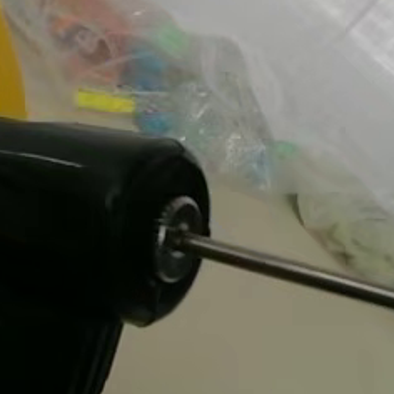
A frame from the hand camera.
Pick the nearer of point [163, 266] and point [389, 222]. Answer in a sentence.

Point [163, 266] is the nearer one.

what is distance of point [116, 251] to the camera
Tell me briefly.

Close to 64 mm.

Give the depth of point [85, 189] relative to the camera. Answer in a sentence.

I'd say 64 mm.

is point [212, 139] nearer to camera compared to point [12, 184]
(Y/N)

N

